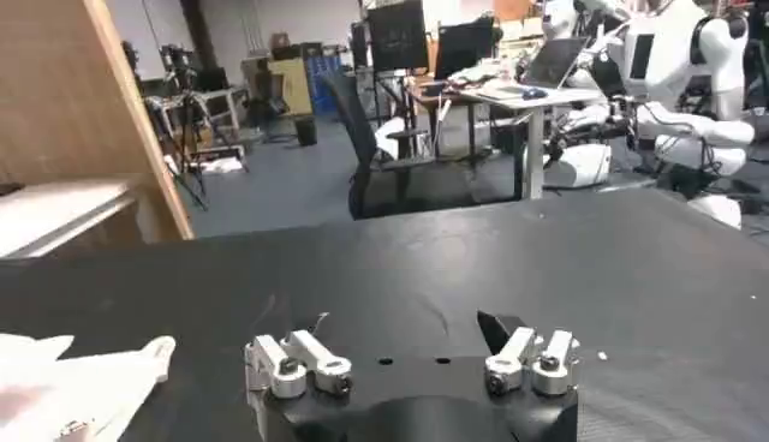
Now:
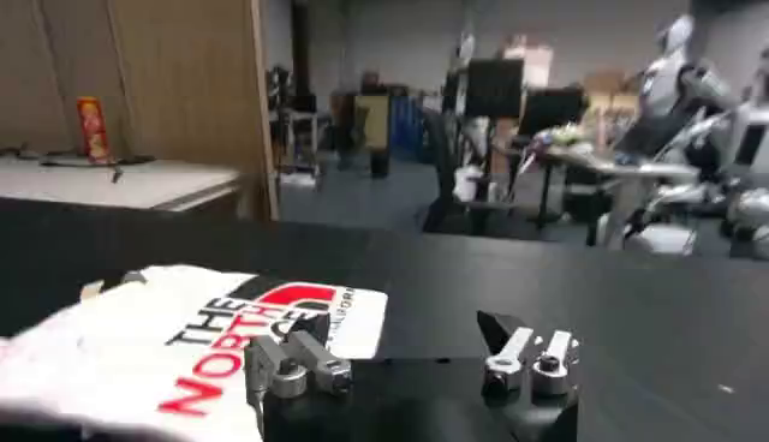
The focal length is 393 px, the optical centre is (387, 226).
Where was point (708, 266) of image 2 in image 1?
[595, 204]
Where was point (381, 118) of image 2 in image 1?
[299, 81]
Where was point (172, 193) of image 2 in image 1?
[41, 231]
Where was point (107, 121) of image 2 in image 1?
out of view
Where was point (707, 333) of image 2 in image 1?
[585, 288]
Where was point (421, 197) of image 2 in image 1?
[354, 159]
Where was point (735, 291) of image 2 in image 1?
[616, 230]
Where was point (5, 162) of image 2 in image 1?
out of view
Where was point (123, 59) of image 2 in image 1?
out of view
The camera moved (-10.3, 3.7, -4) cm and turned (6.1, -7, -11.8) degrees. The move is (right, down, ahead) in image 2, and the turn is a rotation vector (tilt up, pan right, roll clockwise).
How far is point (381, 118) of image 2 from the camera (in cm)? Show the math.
Same point in image 1: (299, 81)
Lens distortion: small
Without the rotation = (299, 81) rotated by (-6.1, 7, 11.8) degrees = (376, 119)
Shift in x = 376 − 381 = -5 px, too small to triangulate
Depth ≈ 707.5 cm
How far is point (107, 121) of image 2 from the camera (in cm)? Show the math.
Same point in image 1: out of view, so can't triangulate
Depth ≈ 153.2 cm
